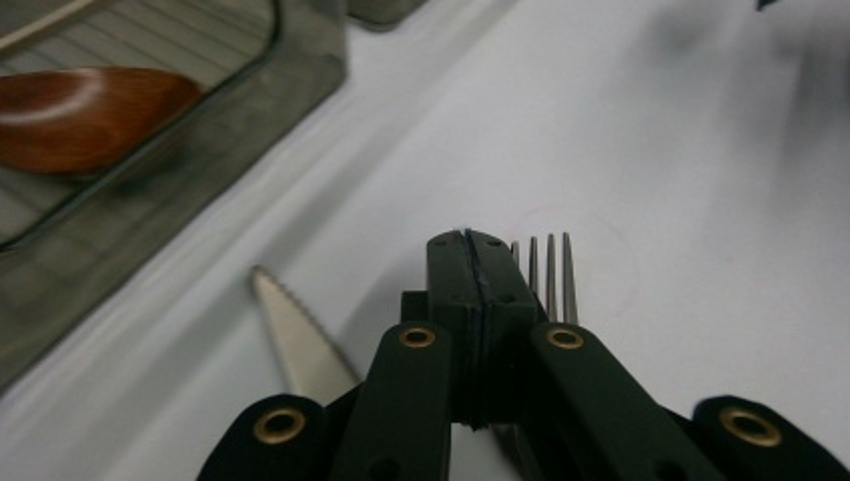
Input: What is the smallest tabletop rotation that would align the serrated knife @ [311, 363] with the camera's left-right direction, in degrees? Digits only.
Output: 51
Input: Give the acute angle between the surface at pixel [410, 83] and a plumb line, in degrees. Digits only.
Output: 90
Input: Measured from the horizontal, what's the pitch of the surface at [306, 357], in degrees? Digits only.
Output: 6
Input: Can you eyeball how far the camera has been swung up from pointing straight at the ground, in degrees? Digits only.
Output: 30
